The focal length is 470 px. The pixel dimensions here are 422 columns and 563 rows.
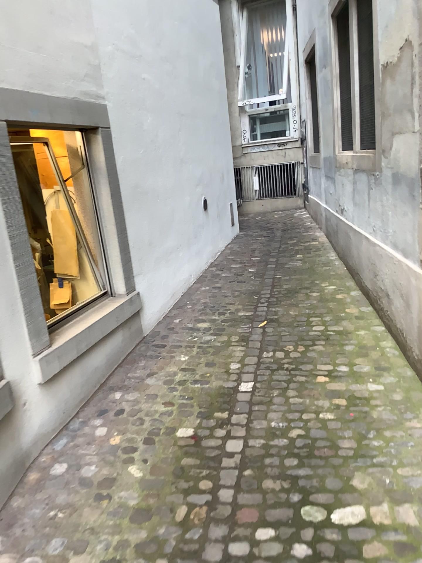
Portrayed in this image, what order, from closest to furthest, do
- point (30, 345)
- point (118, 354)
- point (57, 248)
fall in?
point (30, 345) → point (57, 248) → point (118, 354)

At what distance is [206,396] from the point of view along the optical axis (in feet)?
8.99

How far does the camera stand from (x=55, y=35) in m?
2.63

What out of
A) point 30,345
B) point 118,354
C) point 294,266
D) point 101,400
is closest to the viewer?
point 30,345

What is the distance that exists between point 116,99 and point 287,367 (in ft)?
7.12

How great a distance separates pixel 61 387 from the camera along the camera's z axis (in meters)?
2.60

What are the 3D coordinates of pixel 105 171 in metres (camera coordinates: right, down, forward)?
(-0.72, -0.71, 3.22)

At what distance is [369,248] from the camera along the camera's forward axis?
3.46 m

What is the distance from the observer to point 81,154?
10.6 ft

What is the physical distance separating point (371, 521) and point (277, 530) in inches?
14.3

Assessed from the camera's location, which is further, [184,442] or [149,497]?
[184,442]

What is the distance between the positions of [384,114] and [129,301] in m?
2.04

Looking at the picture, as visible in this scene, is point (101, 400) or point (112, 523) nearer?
point (112, 523)

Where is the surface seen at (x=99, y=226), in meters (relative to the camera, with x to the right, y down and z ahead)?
(-0.79, -0.35, 3.34)

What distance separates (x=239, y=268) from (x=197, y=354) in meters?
1.83

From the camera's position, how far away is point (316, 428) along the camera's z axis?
2.35 metres

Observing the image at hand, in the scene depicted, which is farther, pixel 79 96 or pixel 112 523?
pixel 79 96

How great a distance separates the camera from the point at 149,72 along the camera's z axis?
154 inches

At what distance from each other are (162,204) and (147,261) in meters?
0.65

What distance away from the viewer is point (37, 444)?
2.39 metres

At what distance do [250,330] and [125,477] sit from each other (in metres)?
1.61

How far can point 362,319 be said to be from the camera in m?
3.46

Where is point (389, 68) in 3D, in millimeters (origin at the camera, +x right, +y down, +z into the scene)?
(1001, -1157, 2617)
